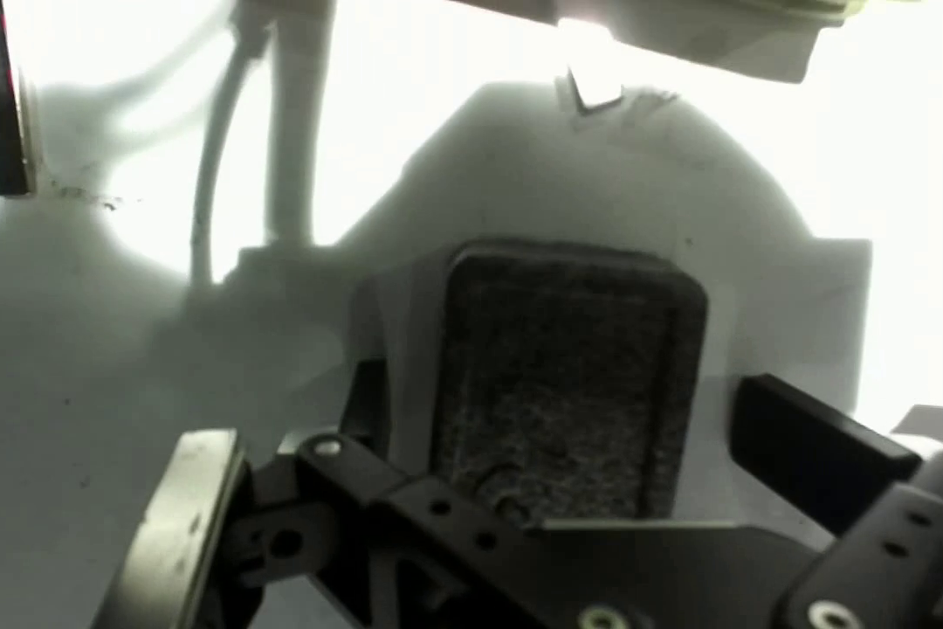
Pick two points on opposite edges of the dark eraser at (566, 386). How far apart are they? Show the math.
Real span ≈ 5.7 cm
Edge pixels: (438, 373), (691, 400)
Span in pixels = √((691 - 438)² + (400 - 373)²) = 254 px
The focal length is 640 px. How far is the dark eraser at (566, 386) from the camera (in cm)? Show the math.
Distance from the camera = focal length · real span / span in pixels = 640 · 5.7 / 254 = 14.4 cm
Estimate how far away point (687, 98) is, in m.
0.137
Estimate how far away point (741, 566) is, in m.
0.088
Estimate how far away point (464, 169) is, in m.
0.148
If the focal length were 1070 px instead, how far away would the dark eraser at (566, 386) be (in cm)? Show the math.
Distance from the camera = focal length · real span / span in pixels = 1070 · 5.7 / 254 = 24.0 cm
